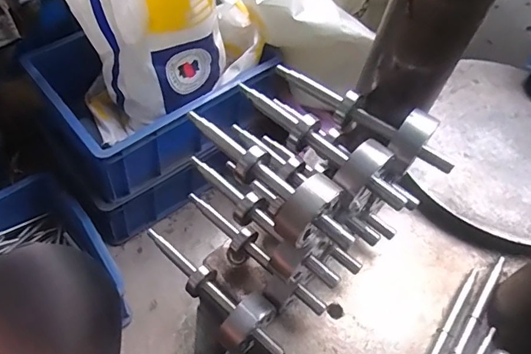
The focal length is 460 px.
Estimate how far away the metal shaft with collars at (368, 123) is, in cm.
37.7
